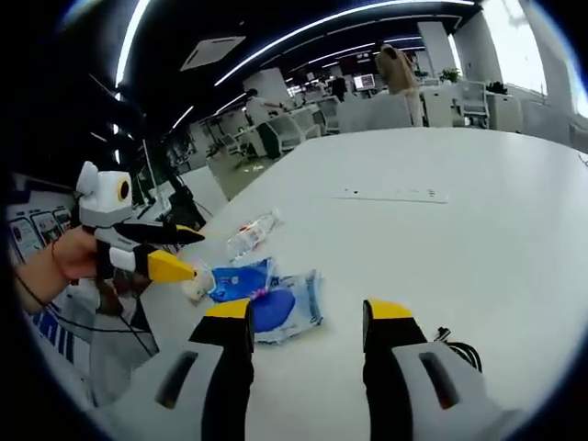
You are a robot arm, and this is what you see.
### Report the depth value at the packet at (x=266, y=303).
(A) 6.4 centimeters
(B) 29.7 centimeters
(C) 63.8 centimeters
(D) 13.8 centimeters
B

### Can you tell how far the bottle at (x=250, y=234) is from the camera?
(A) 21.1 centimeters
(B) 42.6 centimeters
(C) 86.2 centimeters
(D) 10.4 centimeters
B

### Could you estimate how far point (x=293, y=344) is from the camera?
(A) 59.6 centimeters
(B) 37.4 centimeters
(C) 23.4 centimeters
C

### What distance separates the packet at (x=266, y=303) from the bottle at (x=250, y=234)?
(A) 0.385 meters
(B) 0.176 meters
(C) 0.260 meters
B

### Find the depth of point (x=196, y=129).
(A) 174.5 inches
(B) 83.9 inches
A

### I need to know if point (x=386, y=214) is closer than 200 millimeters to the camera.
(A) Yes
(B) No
B

